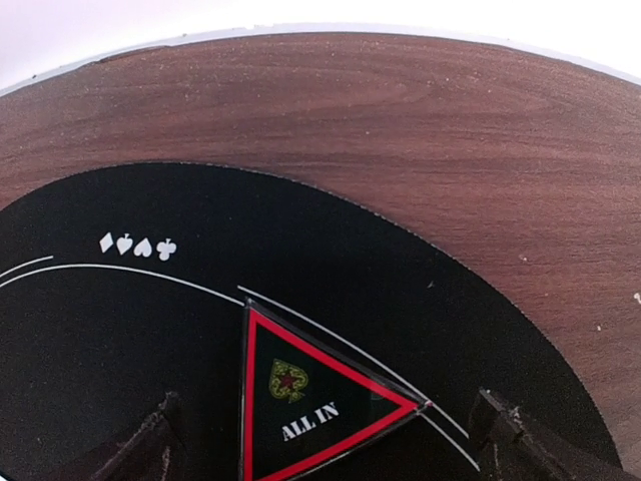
[request] Let me know the depth of the point at [358, 55]. Reply in plain English.
[reply] Looks like 16.9 cm.
[request] Let me know the depth of the point at [185, 140]. Reply in plain English.
[reply] Looks like 15.1 cm.
[request] Let me know the depth of the point at [559, 99]. Reply in plain English.
[reply] Looks like 15.6 cm.
[request] Let me know the depth of the point at [219, 337]. Reply in plain English.
[reply] Looks like 11.3 cm.
